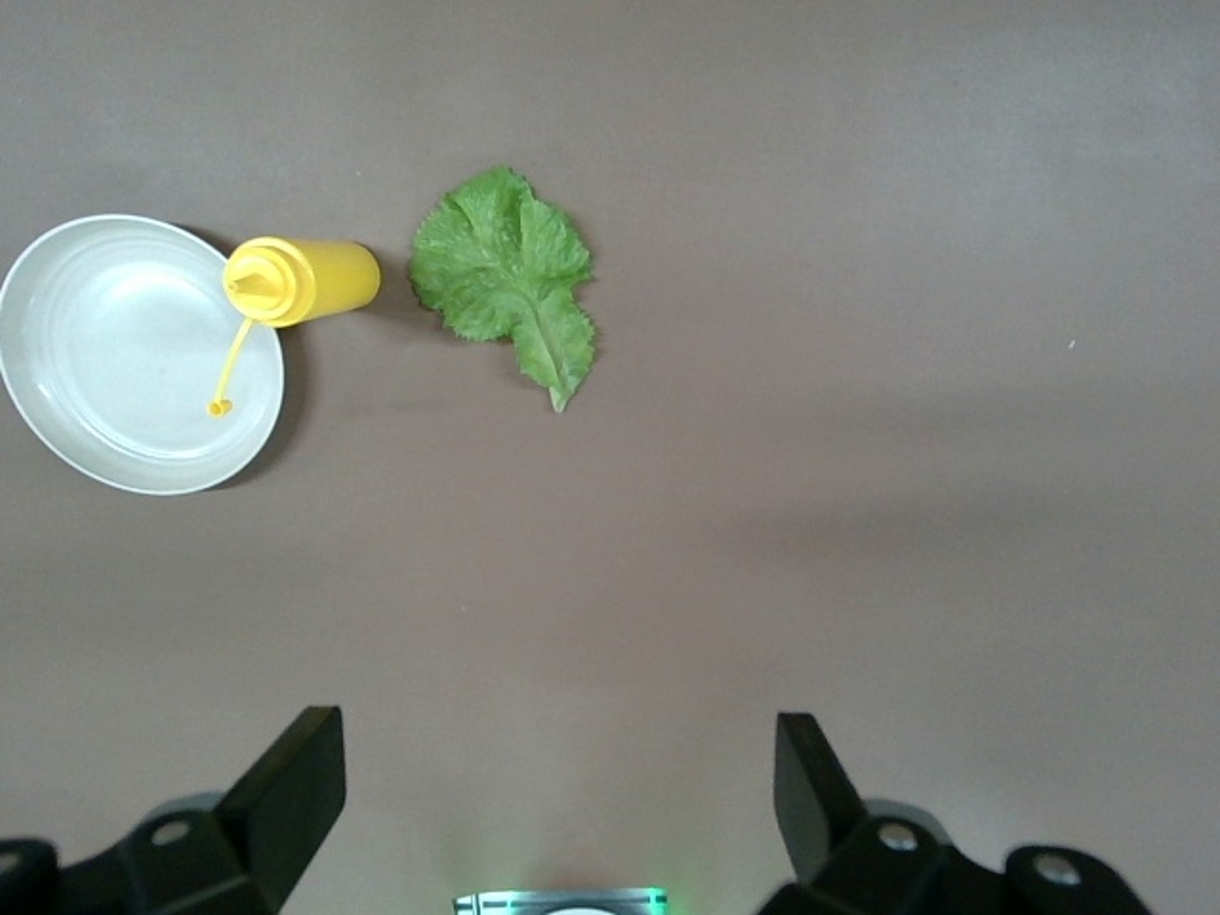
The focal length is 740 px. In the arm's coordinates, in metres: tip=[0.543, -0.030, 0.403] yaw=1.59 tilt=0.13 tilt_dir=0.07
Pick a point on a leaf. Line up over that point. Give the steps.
Leaf: pixel (502, 258)
Spot straight below the gripper: (591, 411)
Error right in the picture ≈ -0.060 m
Error up in the picture ≈ 0.112 m
Picture right, in the arm's axes = (cos(yaw), sin(yaw)) = (cos(1.59), sin(1.59)) = (-0.019, 1.000)
Picture up, in the arm's axes = (-sin(yaw), cos(yaw)) = (-1.000, -0.019)
Move = error right × picture right + error up × picture up = -0.060 × (-0.019, 1.000) + 0.112 × (-1.000, -0.019) = (-0.111, -0.062) m
New position = tip + move = (0.543, -0.030) + (-0.111, -0.062) = (0.432, -0.092) m
Length of the move = √((-0.111)² + (-0.062)²) = 0.127 m
Lined up already (within 0.02 m)? 0.127 ≥ 0.02, so no
